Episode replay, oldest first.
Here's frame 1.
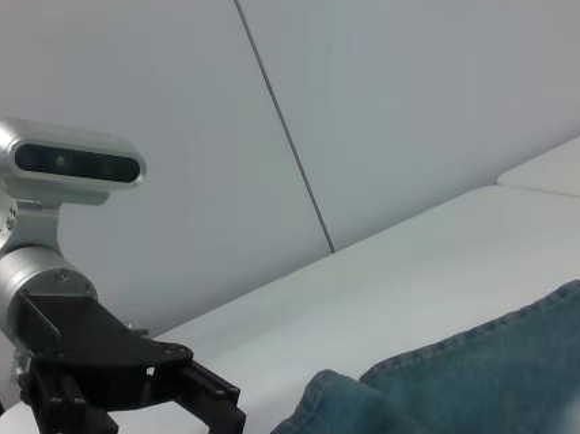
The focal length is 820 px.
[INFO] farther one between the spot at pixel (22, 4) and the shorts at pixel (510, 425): The spot at pixel (22, 4)
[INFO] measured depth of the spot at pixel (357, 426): 528 mm
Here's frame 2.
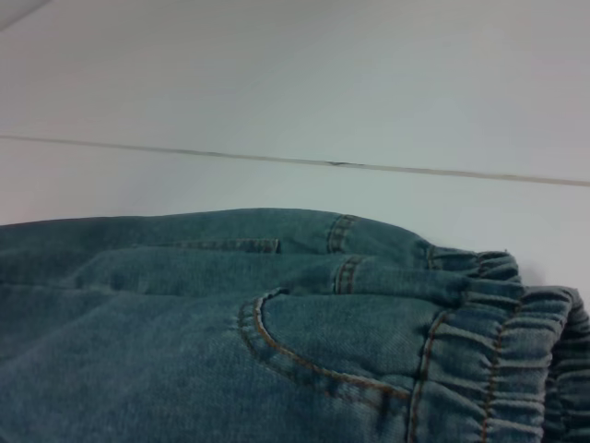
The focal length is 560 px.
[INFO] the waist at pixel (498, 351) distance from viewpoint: 199 mm
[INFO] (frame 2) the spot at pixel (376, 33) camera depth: 570 mm
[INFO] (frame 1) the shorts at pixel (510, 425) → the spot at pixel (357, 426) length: 92 mm
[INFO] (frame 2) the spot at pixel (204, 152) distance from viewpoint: 470 mm
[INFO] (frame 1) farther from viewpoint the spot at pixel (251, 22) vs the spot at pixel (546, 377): The spot at pixel (251, 22)
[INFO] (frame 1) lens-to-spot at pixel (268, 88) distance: 888 mm
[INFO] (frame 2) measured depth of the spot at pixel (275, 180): 412 mm
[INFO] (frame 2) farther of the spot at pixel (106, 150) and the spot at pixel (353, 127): The spot at pixel (106, 150)
